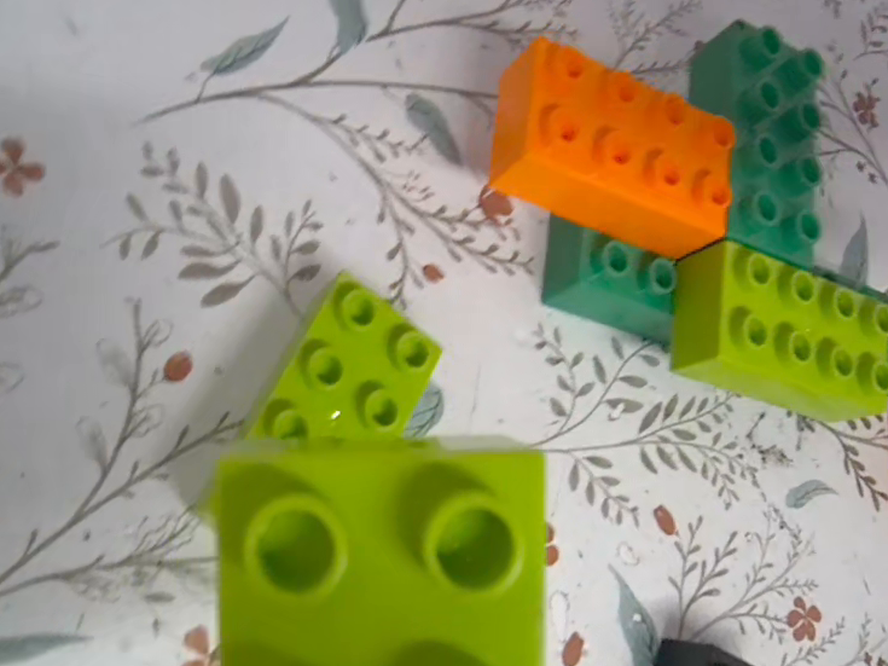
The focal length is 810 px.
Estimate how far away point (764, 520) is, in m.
0.26
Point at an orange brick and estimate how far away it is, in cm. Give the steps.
Position in the image: (601, 150)
Edge pixels: (497, 103), (730, 203)
Apparent size = sqrt((730 - 497)^2 + (203 - 103)^2) = 254 px
True size: about 6.7 cm
Distance from the camera = focal length * true size / apparent size = 810 * 6.7 / 254 = 21.4 cm
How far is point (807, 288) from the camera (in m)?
0.23
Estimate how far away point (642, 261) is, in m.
0.23
